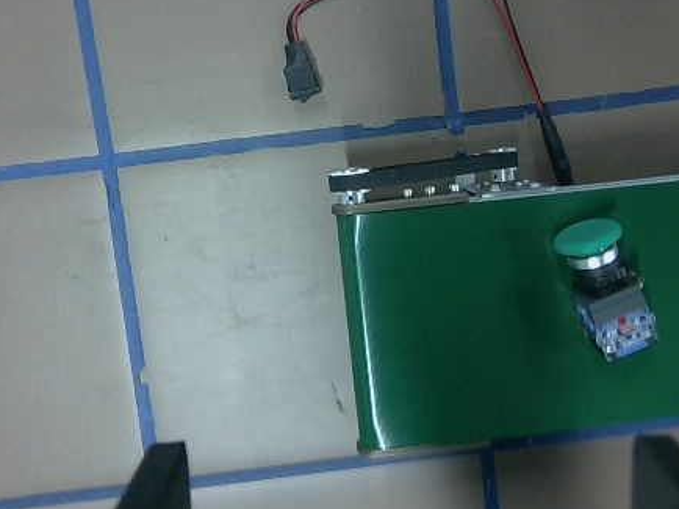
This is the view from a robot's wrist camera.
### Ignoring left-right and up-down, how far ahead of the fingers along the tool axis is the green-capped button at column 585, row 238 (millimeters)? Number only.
271

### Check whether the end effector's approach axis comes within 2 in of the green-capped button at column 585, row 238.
no

